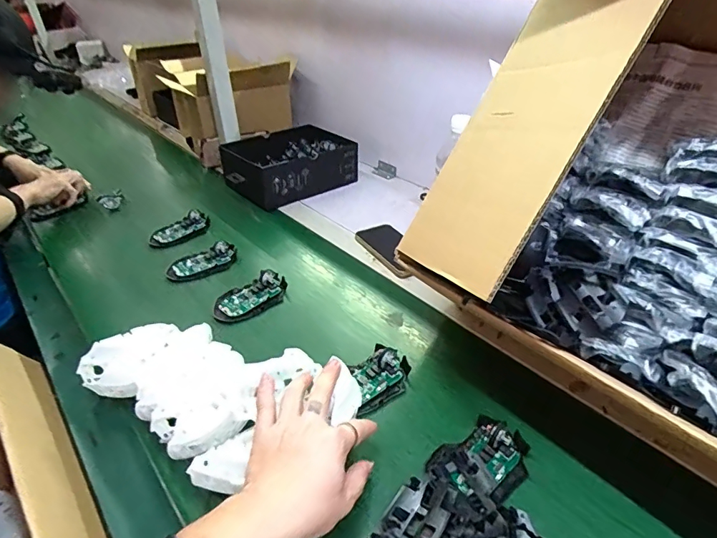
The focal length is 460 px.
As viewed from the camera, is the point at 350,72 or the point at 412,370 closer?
the point at 412,370

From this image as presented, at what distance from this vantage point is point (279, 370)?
0.50 metres

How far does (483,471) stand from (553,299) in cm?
17.3

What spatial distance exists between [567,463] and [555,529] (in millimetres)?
72

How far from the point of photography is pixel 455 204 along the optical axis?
0.47 meters

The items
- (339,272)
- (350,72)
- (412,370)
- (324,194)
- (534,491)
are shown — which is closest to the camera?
(534,491)

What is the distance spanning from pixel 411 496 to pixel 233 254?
49.5 cm

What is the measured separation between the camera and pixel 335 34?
1.06 metres

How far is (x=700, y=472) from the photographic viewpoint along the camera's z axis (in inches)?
17.89

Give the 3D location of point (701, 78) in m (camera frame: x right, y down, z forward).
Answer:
(0.349, -0.194, 0.472)

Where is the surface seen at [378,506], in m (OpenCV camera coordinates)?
(0.018, 0.221, 0.434)

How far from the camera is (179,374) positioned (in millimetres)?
498

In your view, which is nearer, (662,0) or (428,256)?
(662,0)

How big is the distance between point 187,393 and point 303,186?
547 mm

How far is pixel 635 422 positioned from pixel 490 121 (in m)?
0.35

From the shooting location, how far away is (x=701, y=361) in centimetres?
37.0

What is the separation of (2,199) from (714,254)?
965 millimetres

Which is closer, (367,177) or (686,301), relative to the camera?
(686,301)

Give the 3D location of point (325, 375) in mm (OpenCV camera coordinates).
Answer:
(-32, 104, 452)

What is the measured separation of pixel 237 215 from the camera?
35.28 inches

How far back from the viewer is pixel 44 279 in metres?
0.76

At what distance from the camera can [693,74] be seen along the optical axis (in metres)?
0.48

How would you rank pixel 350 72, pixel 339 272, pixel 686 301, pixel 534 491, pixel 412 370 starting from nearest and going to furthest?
pixel 686 301 < pixel 534 491 < pixel 412 370 < pixel 339 272 < pixel 350 72
